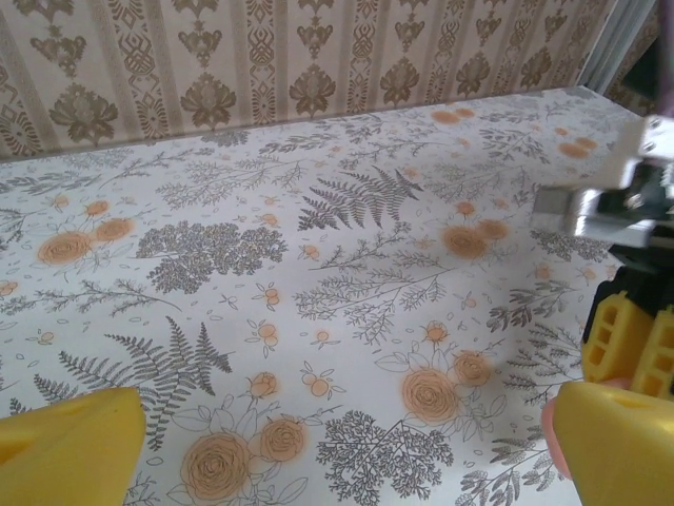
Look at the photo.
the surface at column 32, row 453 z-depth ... 6.4 cm
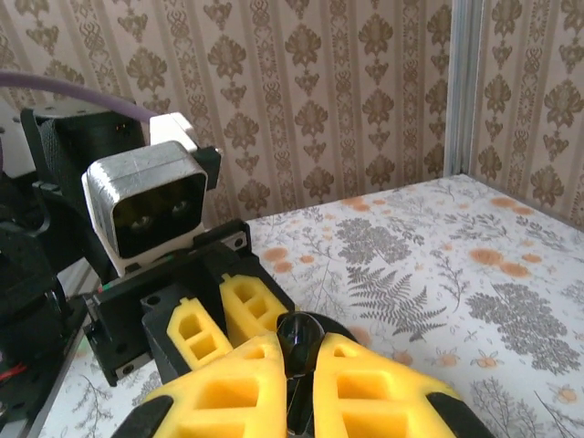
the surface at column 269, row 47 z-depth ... 64.8 cm
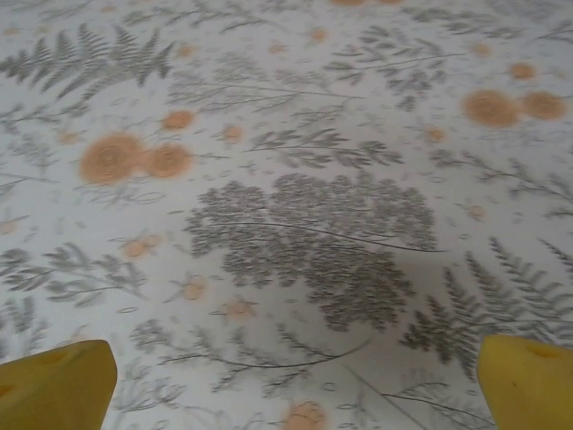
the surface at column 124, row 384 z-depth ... 19.0 cm
